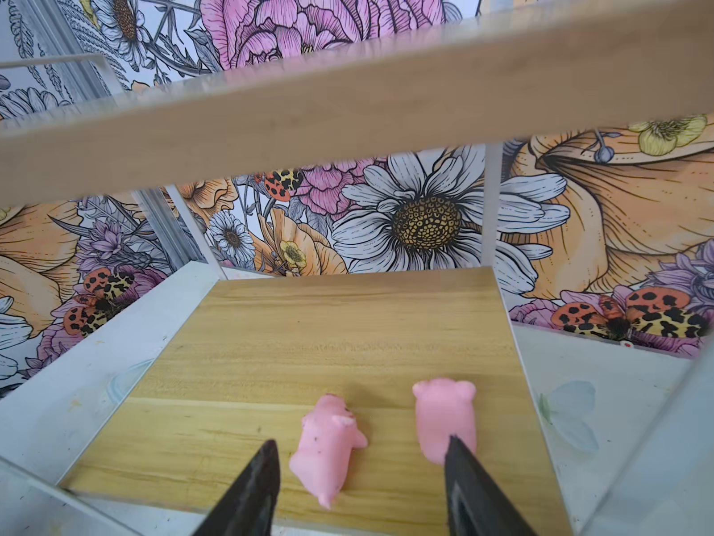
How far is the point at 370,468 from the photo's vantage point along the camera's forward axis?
6.25 inches

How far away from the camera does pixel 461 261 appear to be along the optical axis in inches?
17.40

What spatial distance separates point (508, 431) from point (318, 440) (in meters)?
0.104

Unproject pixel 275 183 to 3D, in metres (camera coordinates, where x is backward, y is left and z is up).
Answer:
(-0.529, 0.141, 0.135)

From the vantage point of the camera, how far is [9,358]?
537 millimetres

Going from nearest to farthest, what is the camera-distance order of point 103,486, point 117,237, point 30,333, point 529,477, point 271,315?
point 529,477, point 103,486, point 271,315, point 30,333, point 117,237

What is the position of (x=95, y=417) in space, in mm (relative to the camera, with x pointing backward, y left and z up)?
(-429, 378, -202)

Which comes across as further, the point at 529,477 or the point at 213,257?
the point at 213,257

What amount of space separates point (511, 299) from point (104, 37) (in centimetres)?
77.0

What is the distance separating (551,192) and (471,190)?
0.088 metres

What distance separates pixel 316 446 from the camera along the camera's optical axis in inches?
5.85

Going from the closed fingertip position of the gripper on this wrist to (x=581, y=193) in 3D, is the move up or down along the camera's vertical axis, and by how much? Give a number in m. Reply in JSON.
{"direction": "up", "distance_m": 0.130}

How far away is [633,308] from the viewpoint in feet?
1.200

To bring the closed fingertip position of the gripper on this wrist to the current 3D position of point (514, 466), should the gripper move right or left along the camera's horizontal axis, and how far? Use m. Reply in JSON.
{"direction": "right", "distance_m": 0.080}

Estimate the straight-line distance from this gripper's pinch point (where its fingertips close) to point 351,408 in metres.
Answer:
0.103

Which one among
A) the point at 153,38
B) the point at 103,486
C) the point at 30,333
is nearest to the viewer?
the point at 103,486

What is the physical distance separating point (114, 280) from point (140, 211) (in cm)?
15.3

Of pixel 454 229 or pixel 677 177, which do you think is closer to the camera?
pixel 677 177

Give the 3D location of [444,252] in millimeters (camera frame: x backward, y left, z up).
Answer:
(-446, -130, 20)

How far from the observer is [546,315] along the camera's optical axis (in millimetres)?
425

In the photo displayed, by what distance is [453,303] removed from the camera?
0.809 feet

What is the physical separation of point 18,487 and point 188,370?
1.170 feet

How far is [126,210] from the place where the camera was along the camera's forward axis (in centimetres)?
67.6

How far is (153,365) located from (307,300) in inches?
5.46

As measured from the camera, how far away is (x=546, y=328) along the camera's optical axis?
411mm

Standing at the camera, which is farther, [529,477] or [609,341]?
[609,341]

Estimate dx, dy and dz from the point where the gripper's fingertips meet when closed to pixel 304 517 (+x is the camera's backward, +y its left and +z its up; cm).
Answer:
(-5.6, 2.7, -6.3)
